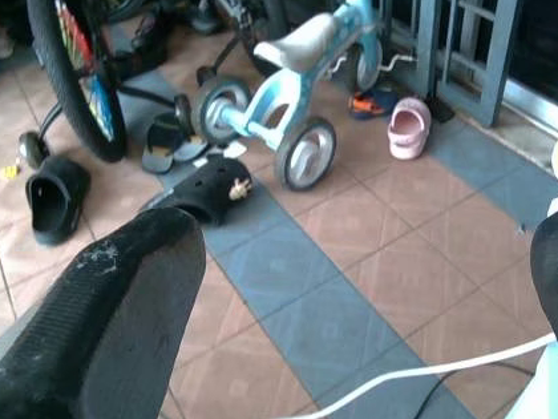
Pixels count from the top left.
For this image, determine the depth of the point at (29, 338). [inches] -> 2.5in from the camera.
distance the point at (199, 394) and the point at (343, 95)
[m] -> It comes to 0.885m.
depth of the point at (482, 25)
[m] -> I'd say 1.241m.
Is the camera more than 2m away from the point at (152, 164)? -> No.
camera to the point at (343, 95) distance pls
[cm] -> About 149.6cm from the camera.
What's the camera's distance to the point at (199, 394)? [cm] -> Estimated at 97.0cm.
